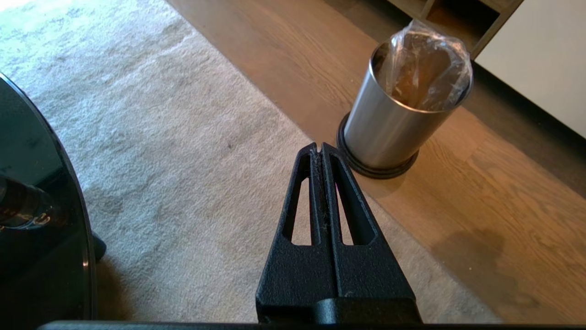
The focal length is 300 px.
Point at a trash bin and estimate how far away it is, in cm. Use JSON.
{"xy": [415, 87], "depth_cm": 66.6}
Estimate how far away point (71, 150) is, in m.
0.807
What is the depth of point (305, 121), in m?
0.875
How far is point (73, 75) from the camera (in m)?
0.907
